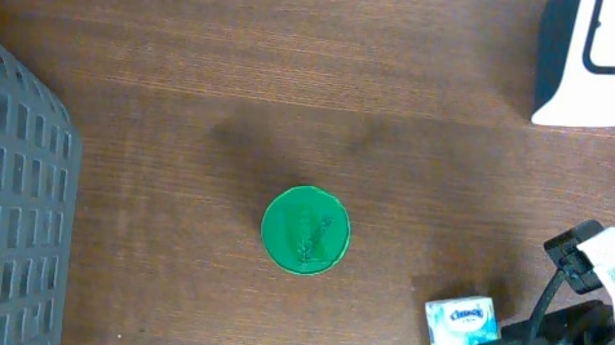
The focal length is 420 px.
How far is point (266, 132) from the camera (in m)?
0.397
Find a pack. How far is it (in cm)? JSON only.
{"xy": [460, 339], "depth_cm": 35.6}
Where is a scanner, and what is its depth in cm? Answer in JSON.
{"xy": [613, 58], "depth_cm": 32.1}
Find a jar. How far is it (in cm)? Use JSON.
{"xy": [305, 231], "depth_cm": 31.0}
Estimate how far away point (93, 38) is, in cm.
40.5
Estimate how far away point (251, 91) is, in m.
0.399
